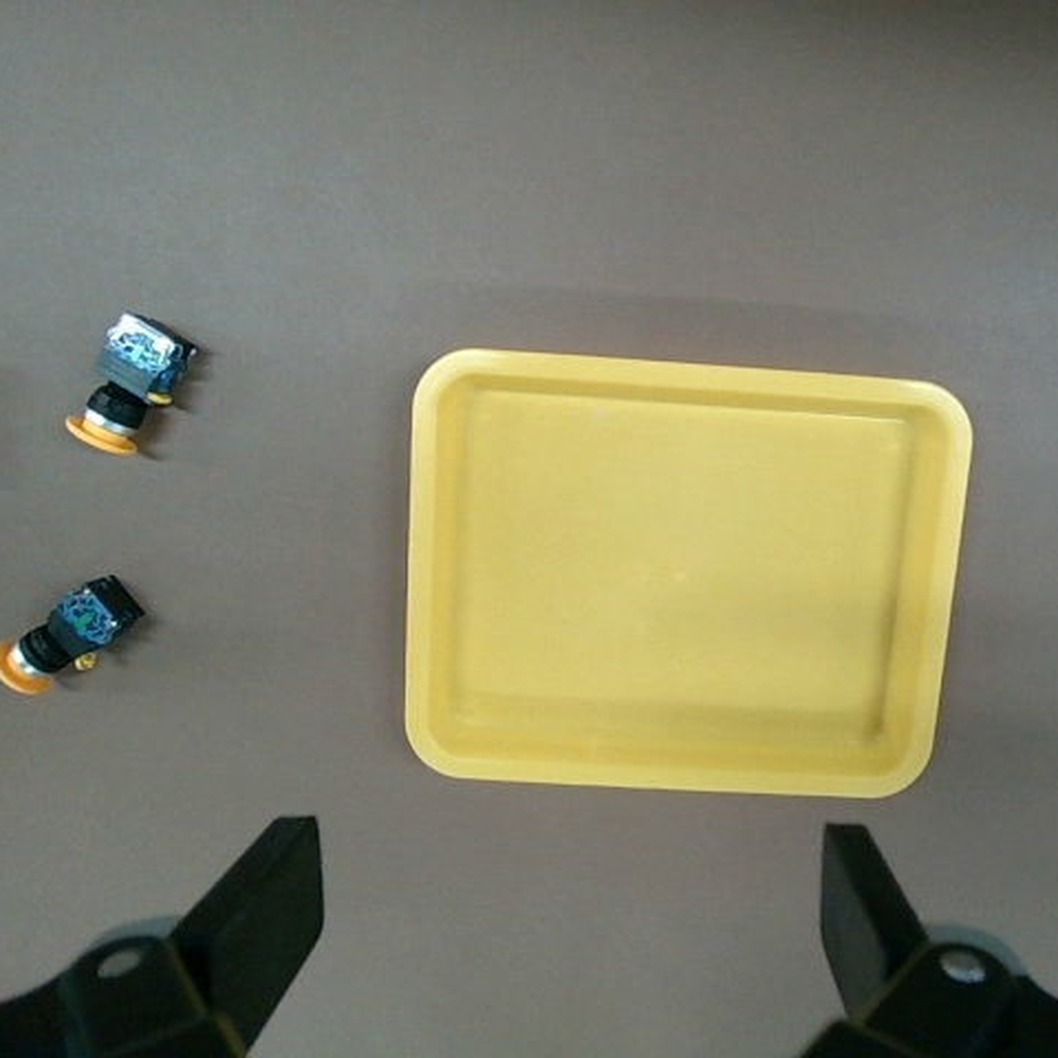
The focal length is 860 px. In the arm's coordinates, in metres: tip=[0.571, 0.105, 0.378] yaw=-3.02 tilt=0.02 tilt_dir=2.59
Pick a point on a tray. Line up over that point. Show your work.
Tray: at (691, 576)
Spot straight below the gripper: (603, 549)
Error right in the image ≈ 0.054 m
Error up in the image ≈ -0.019 m
Image right, in the arm's axes = (cos(yaw), sin(yaw)) = (cos(-3.02), sin(-3.02)) = (-0.993, -0.121)
Image up, in the arm's axes = (-sin(yaw), cos(yaw)) = (0.121, -0.993)
Move = error right × image right + error up × image up = 0.054 × (-0.993, -0.121) + (-0.019) × (0.121, -0.993) = (-0.056, 0.012) m
New position = tip + move = (0.571, 0.105) + (-0.056, 0.012) = (0.515, 0.117) m
Distance to move = √((-0.056)² + 0.012²) = 0.057 m
Already lined up (within 0.02 m)? 0.057 ≥ 0.02, so no
